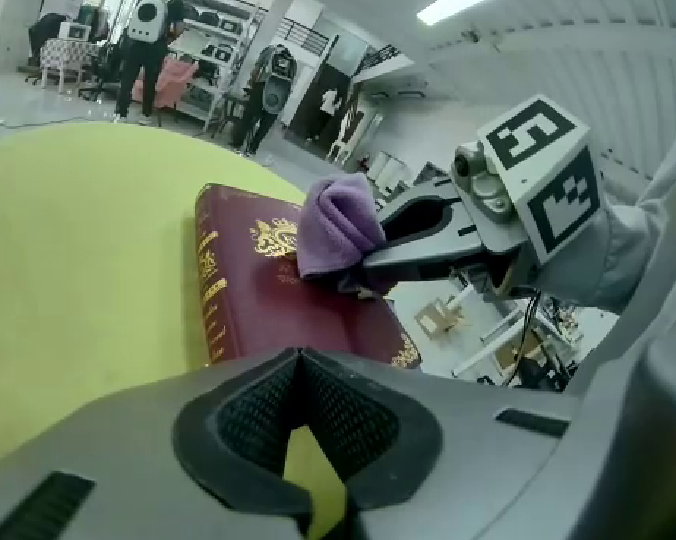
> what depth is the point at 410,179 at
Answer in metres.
4.513 metres
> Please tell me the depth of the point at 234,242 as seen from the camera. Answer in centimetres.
15.8 centimetres
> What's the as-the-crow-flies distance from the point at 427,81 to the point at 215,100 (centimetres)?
442.5 centimetres
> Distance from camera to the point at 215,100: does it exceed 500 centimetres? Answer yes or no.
no
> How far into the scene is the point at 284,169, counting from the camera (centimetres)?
318.8 centimetres
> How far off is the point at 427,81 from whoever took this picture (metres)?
3.776 metres
